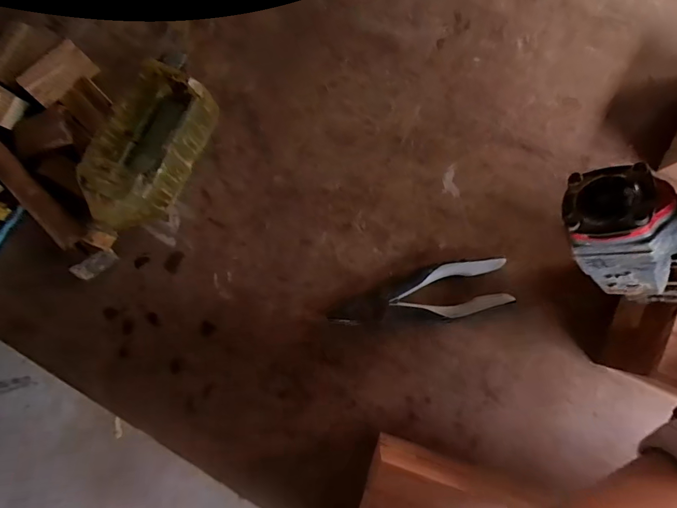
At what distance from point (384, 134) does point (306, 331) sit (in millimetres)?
247

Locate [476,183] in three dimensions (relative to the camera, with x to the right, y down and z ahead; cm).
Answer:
(15.9, -8.2, 46.2)

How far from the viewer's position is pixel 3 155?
484mm

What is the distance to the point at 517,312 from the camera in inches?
17.10

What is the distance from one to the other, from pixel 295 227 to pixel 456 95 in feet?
0.807

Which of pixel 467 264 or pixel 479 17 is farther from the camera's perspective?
pixel 479 17

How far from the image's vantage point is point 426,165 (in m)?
0.466

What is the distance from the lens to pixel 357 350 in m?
0.440

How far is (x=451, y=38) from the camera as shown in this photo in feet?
1.574

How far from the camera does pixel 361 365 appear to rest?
0.439 meters

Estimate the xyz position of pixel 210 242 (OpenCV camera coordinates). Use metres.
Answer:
(-0.152, -0.014, 0.474)

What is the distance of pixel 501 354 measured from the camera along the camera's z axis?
433mm

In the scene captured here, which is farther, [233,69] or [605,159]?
[233,69]

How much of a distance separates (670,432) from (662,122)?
1.077 ft

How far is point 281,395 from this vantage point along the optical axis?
17.50 inches

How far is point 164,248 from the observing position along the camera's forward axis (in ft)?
1.566

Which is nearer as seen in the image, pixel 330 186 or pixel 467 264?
pixel 467 264

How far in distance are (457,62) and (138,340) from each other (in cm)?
49.7

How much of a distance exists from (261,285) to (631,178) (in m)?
0.358

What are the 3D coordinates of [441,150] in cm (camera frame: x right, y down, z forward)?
(12.0, -12.1, 46.7)

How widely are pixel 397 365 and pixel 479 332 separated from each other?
0.097m
